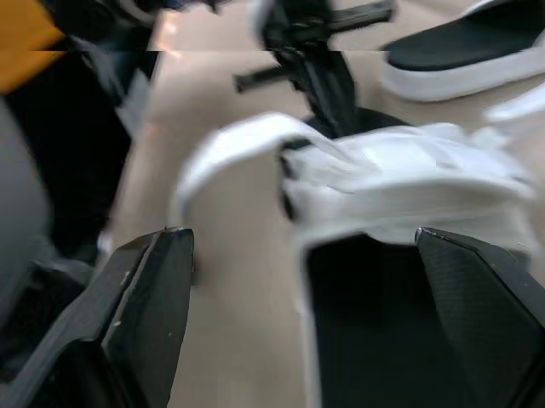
[INFO] far object pixel <511, 53> vs pixel <109, 273>: pixel <511, 53>
[INFO] pixel <279, 79> distance from lens: 232 mm
[INFO] camera depth of pixel <443, 318>: 90 mm
[INFO] pixel <504, 318> depth (from camera): 65 mm
[INFO] camera depth of pixel <298, 28>: 205 mm
[INFO] pixel <313, 56> distance from viewpoint: 208 mm
